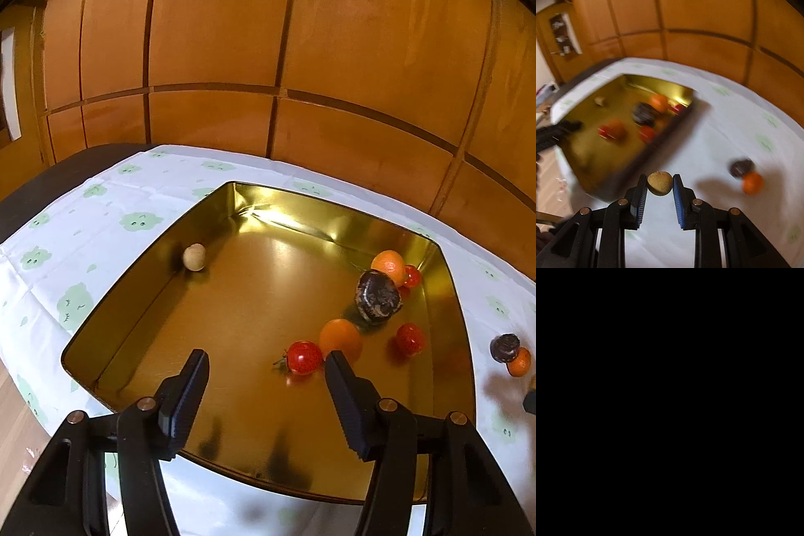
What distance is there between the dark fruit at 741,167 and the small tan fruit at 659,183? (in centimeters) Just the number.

14.6

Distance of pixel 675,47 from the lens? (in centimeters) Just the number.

45.7

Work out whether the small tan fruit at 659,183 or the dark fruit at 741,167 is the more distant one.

dark fruit

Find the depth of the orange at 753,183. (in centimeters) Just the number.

15.8

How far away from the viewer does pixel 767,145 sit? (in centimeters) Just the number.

23.0

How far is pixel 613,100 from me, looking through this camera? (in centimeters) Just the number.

35.5

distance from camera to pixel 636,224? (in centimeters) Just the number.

5.9

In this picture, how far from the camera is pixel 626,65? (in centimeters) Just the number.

55.5

